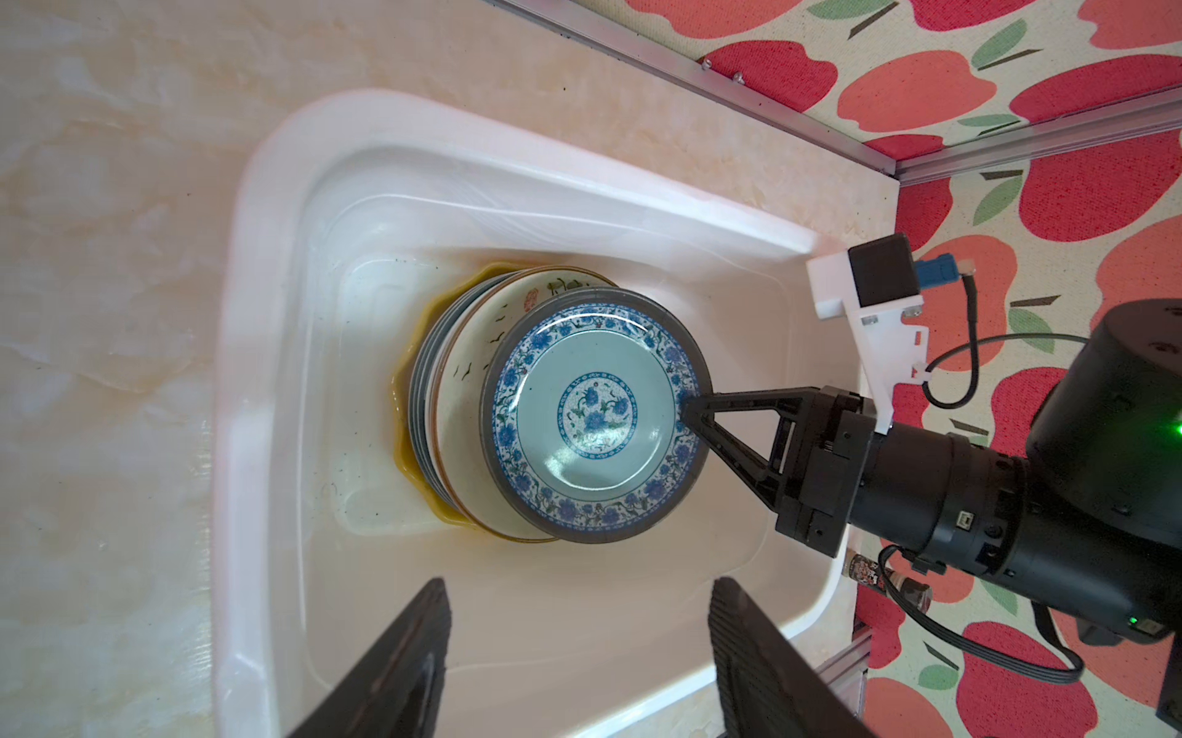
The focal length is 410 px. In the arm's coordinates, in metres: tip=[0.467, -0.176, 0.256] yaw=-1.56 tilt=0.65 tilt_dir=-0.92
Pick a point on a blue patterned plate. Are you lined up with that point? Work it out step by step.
Blue patterned plate: at (593, 415)
Where the gripper would land, going straight down: (429, 429)
Offset right in the picture ≈ 0.084 m
Offset up in the picture ≈ 0.006 m
Picture right, in the arm's axes = (cos(yaw), sin(yaw)) = (cos(-1.56), sin(-1.56)) = (0.011, -1.000)
Picture up, in the arm's axes = (-sin(yaw), cos(yaw)) = (1.000, 0.011)
Move = offset right * picture right + offset up * picture up = 0.084 * (0.011, -1.000) + 0.006 * (1.000, 0.011) = (0.007, -0.084) m
Target = tip + move = (0.467, -0.176) + (0.007, -0.084) = (0.474, -0.260) m
Length of the move = sqrt(0.007^2 + (-0.084)^2) = 0.084 m
Lined up (within 0.02 m)? 0.084 >= 0.02, so no
